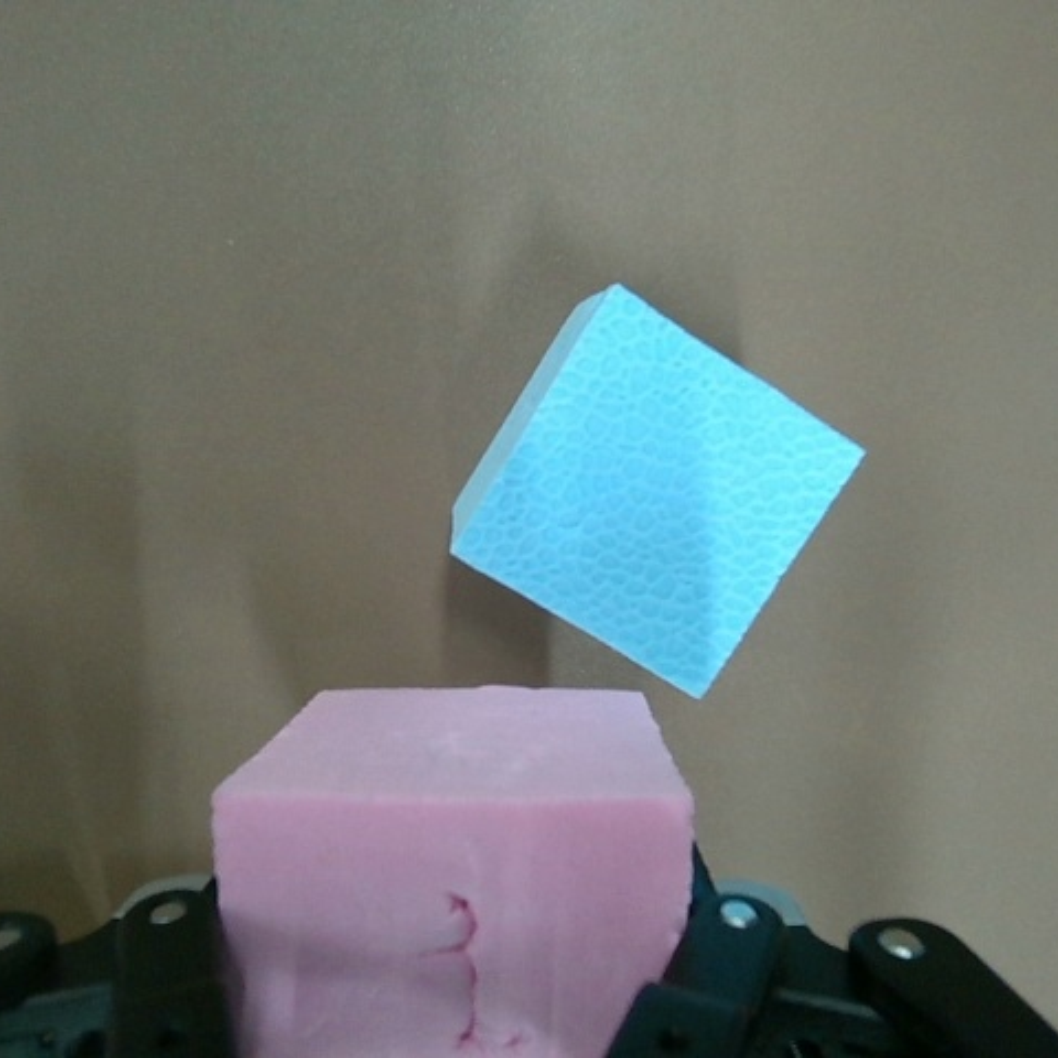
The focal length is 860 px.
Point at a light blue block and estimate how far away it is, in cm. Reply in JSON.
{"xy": [646, 494], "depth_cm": 16.5}
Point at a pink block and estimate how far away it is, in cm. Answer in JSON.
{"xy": [450, 869], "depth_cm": 10.8}
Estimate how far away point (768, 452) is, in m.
0.166
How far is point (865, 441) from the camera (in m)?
0.229
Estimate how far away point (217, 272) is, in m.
0.207
